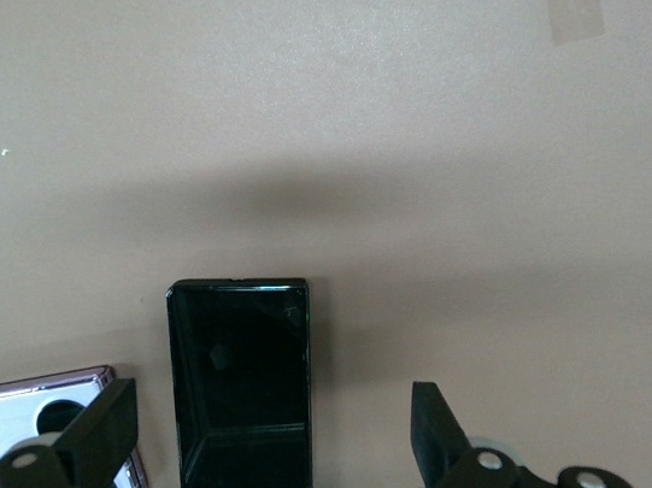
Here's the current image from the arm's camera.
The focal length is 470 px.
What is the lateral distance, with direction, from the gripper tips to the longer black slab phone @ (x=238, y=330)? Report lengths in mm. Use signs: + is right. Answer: -23
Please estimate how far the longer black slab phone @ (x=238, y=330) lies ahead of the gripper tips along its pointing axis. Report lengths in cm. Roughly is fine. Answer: 7
